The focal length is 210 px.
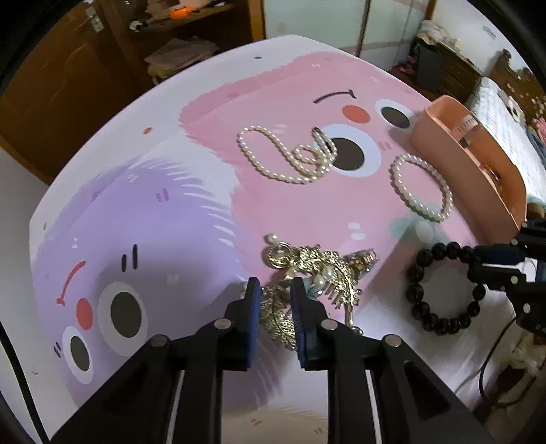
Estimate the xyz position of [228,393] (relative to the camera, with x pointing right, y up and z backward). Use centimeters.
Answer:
(-3.1, -11.8, -11.8)

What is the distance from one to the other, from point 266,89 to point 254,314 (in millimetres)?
249

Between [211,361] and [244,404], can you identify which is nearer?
[211,361]

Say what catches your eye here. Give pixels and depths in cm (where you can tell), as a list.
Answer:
- bed (504, 129)
- gold hair ornament (317, 269): 14.2 cm

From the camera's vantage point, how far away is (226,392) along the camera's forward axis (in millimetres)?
118

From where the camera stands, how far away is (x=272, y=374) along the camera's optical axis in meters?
0.122

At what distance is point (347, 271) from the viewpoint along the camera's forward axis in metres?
0.139

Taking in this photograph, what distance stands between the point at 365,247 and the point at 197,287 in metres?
0.130

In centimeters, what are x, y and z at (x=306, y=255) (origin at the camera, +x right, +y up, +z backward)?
(2.4, -1.7, -14.7)

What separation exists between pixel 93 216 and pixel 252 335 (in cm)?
22.2

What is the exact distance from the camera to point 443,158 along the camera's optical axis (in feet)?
0.510

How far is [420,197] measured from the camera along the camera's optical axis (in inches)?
6.33

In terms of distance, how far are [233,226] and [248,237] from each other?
1.5 cm

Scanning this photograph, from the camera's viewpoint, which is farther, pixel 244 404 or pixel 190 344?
pixel 244 404

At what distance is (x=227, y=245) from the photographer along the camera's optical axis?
155 millimetres

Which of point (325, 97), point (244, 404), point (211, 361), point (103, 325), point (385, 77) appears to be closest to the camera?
point (211, 361)

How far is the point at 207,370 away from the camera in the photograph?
54 millimetres

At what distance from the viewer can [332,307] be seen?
136 millimetres
